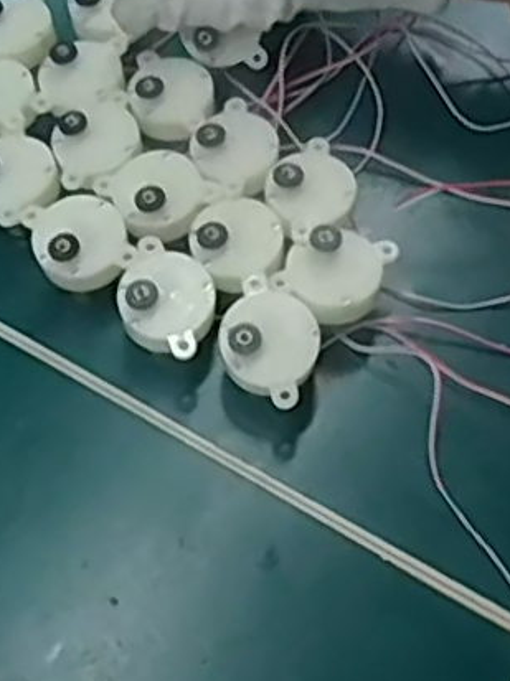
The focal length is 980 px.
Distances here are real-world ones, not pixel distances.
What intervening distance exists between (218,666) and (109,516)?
0.186ft

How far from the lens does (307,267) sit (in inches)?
12.95

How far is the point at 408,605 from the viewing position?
30.9 cm

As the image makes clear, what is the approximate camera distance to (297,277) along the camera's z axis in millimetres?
326

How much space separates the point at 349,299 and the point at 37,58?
158 millimetres

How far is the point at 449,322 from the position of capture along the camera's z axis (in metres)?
0.347

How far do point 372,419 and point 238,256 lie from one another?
70 mm

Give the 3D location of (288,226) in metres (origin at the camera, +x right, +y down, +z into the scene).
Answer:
(0.011, -0.039, 0.336)

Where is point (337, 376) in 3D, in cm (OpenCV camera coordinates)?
(2.8, 1.2, 33.9)

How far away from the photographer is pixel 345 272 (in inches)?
12.86

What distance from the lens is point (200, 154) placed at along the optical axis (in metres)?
0.348

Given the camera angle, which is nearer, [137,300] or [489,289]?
[137,300]

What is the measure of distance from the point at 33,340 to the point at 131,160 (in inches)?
2.87

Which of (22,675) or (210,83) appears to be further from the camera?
(210,83)

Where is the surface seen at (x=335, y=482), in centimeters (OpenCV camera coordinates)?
(2.6, 4.5, 32.3)

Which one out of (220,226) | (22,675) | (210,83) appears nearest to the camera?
(22,675)

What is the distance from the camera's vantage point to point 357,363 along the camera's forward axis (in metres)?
0.339

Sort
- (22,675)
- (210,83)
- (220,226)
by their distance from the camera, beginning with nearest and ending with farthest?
(22,675) → (220,226) → (210,83)

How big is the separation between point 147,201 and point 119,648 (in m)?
0.143

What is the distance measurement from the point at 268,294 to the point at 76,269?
0.215 feet

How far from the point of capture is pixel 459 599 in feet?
1.012

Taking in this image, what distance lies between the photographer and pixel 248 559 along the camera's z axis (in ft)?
1.033
